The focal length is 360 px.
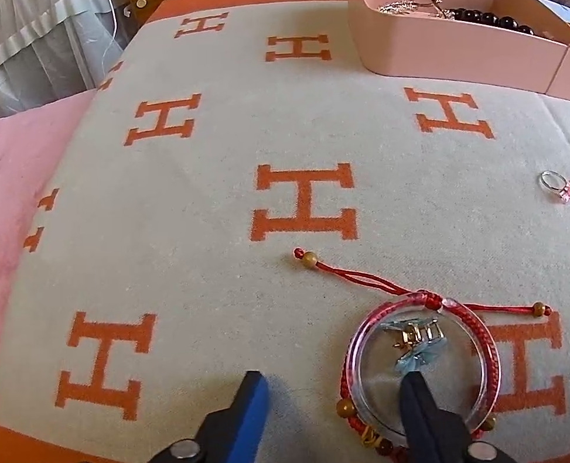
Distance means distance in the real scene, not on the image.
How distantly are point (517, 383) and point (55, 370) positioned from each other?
7.84 inches

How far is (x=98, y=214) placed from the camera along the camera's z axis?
17.7 cm

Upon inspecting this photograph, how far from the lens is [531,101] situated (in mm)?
200

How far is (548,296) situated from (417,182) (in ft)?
0.267

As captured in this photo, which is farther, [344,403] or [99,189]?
[99,189]

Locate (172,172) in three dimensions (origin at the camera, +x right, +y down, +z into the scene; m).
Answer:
(-0.060, -0.033, 0.185)

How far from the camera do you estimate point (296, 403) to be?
0.383 ft

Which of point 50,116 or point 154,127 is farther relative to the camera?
point 50,116

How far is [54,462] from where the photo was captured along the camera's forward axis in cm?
11.0

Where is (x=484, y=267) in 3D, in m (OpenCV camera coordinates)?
(0.085, 0.013, 0.136)

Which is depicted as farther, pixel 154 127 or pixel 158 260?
pixel 154 127

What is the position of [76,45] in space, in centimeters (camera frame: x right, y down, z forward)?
(-66.1, -60.9, 88.4)

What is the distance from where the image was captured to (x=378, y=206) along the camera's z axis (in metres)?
0.158

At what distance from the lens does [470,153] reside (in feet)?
0.566

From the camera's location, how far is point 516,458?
92 mm

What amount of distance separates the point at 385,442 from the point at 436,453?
45 millimetres

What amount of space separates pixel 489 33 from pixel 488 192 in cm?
11.4

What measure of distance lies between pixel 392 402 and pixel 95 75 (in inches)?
48.95

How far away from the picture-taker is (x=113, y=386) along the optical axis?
0.127 metres

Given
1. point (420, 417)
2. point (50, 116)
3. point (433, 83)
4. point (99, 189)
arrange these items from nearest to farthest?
point (420, 417), point (99, 189), point (433, 83), point (50, 116)

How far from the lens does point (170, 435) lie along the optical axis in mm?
114

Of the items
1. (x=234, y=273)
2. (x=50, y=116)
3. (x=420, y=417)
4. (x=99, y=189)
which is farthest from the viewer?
(x=50, y=116)

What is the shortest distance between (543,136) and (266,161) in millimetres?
171
